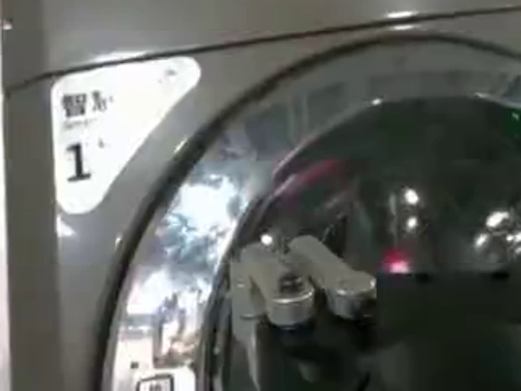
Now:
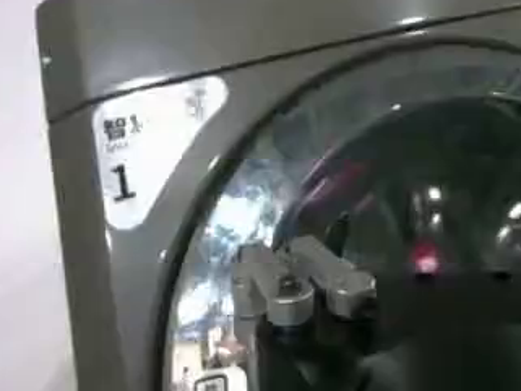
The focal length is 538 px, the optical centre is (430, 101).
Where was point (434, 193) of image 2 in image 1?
[410, 196]
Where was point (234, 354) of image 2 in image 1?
[188, 351]
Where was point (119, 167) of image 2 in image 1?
[75, 146]
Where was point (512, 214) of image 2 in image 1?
[490, 222]
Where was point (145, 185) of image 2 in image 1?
[102, 167]
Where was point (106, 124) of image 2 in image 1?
[65, 99]
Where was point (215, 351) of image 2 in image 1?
[169, 347]
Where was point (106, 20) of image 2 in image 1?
out of view
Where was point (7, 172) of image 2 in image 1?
out of view
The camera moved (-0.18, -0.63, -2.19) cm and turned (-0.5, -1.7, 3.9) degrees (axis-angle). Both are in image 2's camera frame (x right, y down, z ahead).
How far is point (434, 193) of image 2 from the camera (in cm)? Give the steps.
Match in image 1: (410, 196)
Lens distortion: small
Without the rotation = (410, 196) rotated by (0.5, 1.7, -3.9) degrees = (432, 192)
Disparity in x = 432 - 434 = -2 px, too small to triangulate
Depth by eye ≈ 55.3 cm
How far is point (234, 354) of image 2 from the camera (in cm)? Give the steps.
Match in image 1: (188, 351)
Lens distortion: small
Without the rotation = (188, 351) rotated by (0.5, 1.7, -3.9) degrees = (225, 357)
Disparity in x = 225 - 234 = -9 px, too small to triangulate
Depth by eye ≈ 42.1 cm
